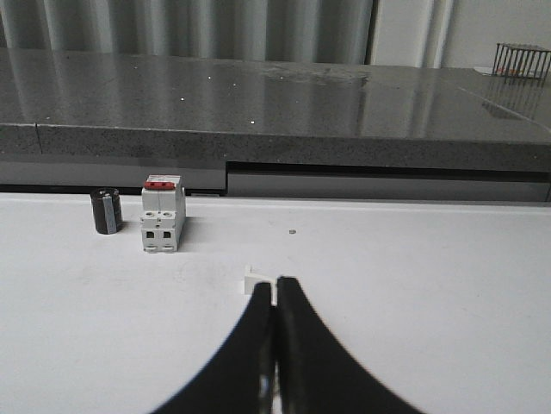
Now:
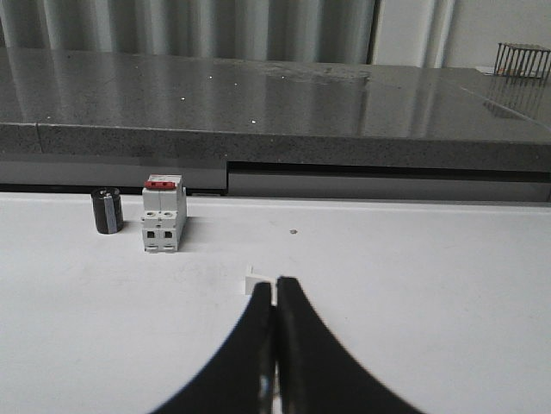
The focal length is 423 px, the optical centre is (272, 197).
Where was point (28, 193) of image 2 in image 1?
[28, 194]
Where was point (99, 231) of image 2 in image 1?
[98, 231]
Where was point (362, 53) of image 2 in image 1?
[360, 53]
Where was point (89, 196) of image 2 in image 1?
[88, 196]
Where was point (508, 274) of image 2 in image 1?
[506, 274]
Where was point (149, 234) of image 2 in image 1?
[148, 234]
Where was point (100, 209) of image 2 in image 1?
[99, 209]
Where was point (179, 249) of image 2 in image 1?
[178, 249]
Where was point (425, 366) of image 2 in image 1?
[424, 365]
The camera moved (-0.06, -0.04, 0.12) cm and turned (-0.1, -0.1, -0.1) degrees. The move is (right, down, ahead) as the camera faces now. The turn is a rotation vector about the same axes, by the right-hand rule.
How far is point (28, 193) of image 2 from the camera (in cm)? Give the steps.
Match in image 1: (28, 194)
Lens distortion: small
With the camera's turn undone = (28, 194) rotated by (0.1, 0.1, 0.1) degrees = (29, 193)
Parallax in x = 29 - 28 = 1 px, too small to triangulate
Estimated depth: about 55.6 cm
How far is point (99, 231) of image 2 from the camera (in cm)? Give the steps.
Match in image 1: (98, 231)
Lens distortion: small
With the camera's turn undone = (98, 231) rotated by (0.1, 0.1, 0.1) degrees = (99, 230)
Parallax in y = 230 - 231 = -1 px, too small to triangulate
Estimated depth: about 48.0 cm
